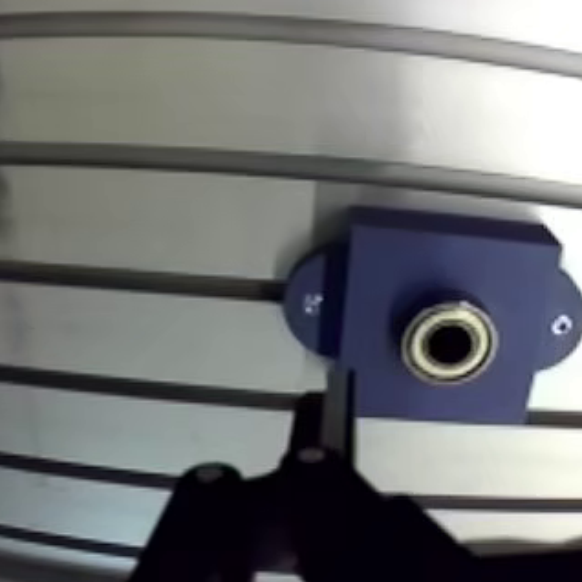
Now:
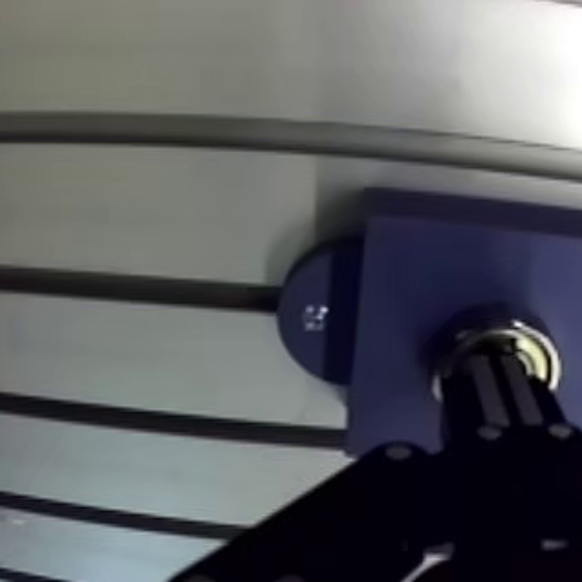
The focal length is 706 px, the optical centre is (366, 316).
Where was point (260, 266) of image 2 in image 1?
[270, 265]
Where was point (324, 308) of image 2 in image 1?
[319, 296]
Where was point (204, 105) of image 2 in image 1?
[231, 142]
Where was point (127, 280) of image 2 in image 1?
[163, 277]
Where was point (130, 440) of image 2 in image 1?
[160, 409]
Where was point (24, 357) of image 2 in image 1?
[75, 340]
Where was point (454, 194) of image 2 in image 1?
[418, 210]
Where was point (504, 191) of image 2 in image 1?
[456, 207]
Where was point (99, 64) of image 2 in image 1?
[150, 109]
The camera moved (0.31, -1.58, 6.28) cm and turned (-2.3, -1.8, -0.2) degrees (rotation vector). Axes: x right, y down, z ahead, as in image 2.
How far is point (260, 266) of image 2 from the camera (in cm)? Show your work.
Same point in image 1: (270, 265)
Lens distortion: small
With the camera's turn undone = (270, 265) rotated by (2.3, 1.8, 0.2) degrees = (292, 236)
Shift in x = 292 - 260 = 32 px
Pixels from centre = 292 - 366 = -74 px
Depth = (focal length * move right - pixels from centre * move ahead) / shift = (706 * 0.31 - (-74) * 6.28) / 32 = (218.86 - (-464.72)) / 32 = 683.58 / 32 = 21.4 cm
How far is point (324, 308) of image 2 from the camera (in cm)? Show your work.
Same point in image 1: (319, 296)
Lens distortion: small
With the camera's turn undone = (319, 296) rotated by (2.3, 1.8, 0.2) degrees = (341, 268)
Shift in y = 268 - 308 = -40 px
Pixels from centre = 268 - 316 = -48 px
Depth = (focal length * move down - pixels from centre * move ahead) / shift = (706 * (-1.58) - (-48) * 6.28) / (-40) = (-1115.48 - (-301.44)) / (-40) = -814.04 / (-40) = 20.4 cm
